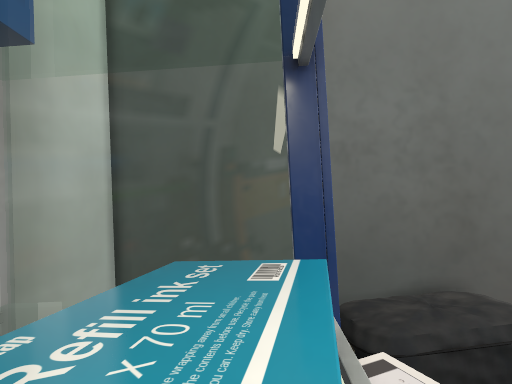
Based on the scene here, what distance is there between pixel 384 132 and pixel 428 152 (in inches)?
4.41

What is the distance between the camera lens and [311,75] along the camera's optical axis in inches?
15.21

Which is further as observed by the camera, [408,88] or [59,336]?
[408,88]

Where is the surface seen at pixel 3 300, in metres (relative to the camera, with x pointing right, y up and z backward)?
(-0.325, -0.140, -0.401)

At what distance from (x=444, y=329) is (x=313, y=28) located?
0.491 metres

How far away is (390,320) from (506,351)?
0.178 meters

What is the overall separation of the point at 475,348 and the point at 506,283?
331 millimetres

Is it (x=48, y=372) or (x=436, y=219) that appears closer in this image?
(x=48, y=372)

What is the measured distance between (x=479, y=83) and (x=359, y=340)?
2.140 feet

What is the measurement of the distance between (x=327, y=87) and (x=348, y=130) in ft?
0.378

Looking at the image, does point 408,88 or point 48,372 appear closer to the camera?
point 48,372

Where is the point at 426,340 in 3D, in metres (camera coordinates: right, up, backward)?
(0.264, -0.230, -0.482)

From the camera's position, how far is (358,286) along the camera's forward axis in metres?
0.730

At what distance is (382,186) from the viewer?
0.735m

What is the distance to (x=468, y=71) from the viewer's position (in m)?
0.735

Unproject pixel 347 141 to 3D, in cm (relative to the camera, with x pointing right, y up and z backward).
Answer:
(21.8, 12.0, -74.2)

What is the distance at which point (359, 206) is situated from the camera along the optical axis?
0.735m

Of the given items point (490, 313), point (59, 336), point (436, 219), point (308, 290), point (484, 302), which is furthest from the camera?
point (436, 219)

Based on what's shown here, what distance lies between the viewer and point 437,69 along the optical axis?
0.738 metres

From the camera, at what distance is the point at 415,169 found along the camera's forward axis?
0.733 metres

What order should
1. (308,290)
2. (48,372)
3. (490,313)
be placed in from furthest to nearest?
(490,313) → (308,290) → (48,372)

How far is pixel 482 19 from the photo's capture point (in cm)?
73.7

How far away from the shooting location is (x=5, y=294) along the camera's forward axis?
1.327 ft
